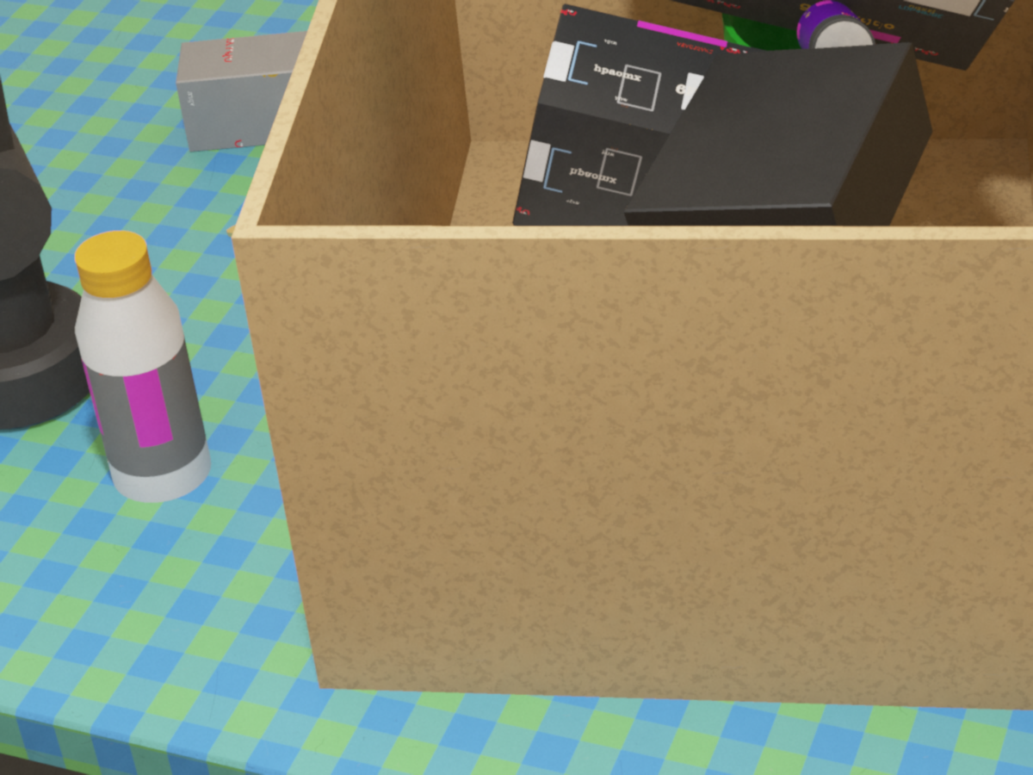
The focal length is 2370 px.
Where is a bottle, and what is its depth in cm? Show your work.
Pixel: (139, 372)
Opposite edges: (87, 378), (187, 353)
Size in the image = √((187 - 87)² + (378 - 353)²) = 103 px
True size ≈ 4.3 cm
Distance = focal length × true size / size in the image = 2370 × 4.3 / 103 = 98.9 cm
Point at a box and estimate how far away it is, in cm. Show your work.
Pixel: (791, 141)
Opposite edges: (670, 134), (930, 134)
Size in the image = 930 - 670 = 260 px
True size ≈ 10.4 cm
Distance = focal length × true size / size in the image = 2370 × 10.4 / 260 = 94.8 cm
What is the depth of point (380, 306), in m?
0.821
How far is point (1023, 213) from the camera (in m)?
1.153
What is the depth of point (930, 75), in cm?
118.7
